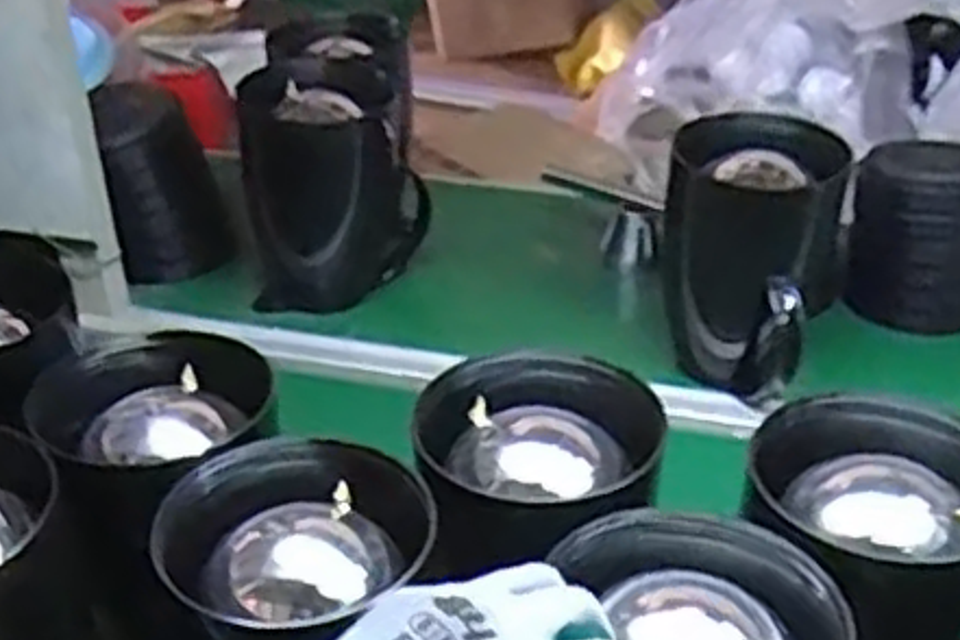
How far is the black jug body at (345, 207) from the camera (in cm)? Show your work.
Edge pixels: (273, 66), (275, 314)
Real size ≈ 21.7 cm
Size in the image = sqrt((275 - 273)^2 + (314 - 66)^2) = 248 px
Focal length ≈ 1220 px
Depth = focal length * real size / size in the image = 1220 * 21.7 / 248 = 106.8 cm
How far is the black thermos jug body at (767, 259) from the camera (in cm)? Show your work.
Edge pixels: (775, 112), (743, 401)
Real size ≈ 22.0 cm
Size in the image = sqrt((775 - 743)^2 + (401 - 112)^2) = 291 px
Depth = focal length * real size / size in the image = 1220 * 22.0 / 291 = 92.2 cm
